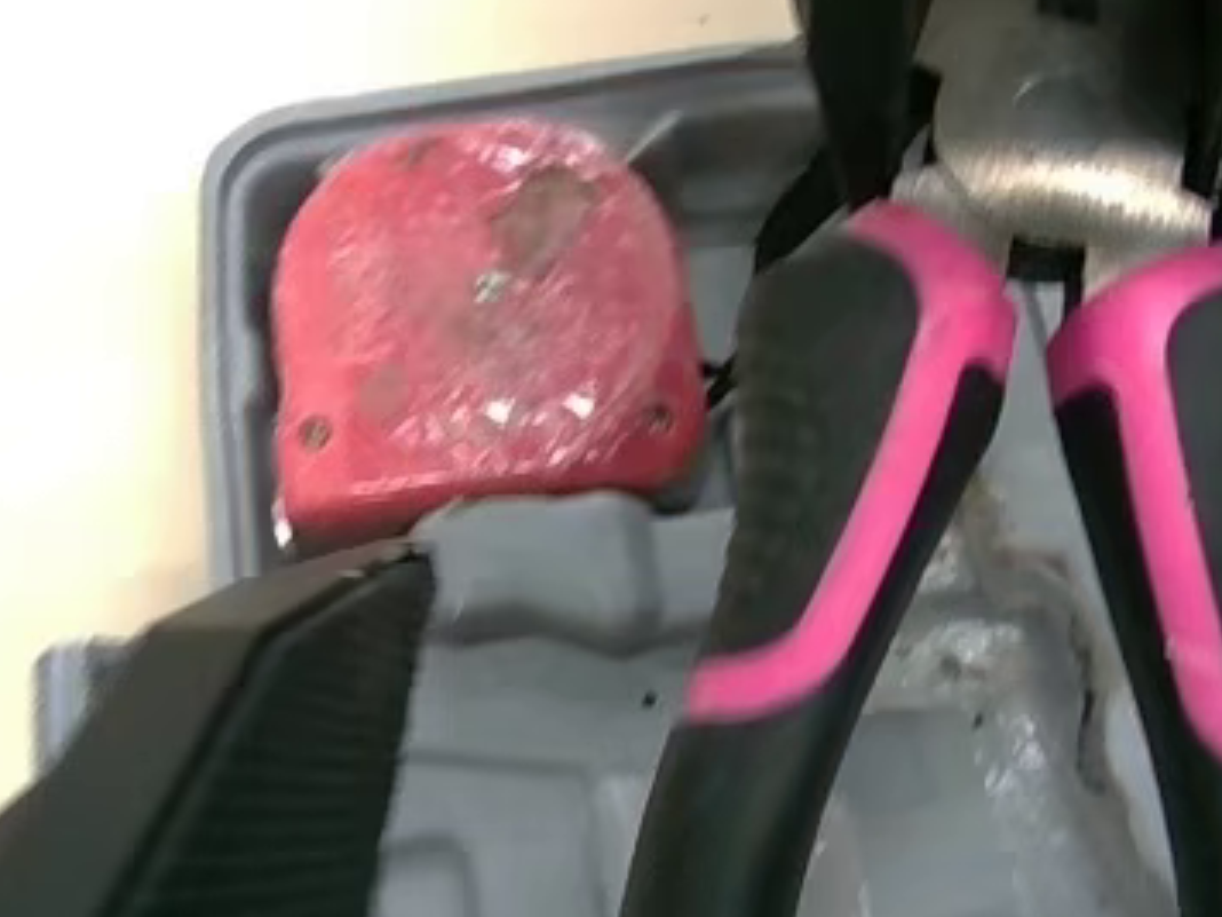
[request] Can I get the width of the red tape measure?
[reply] 5.9cm
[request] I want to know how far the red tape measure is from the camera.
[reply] 19.1cm
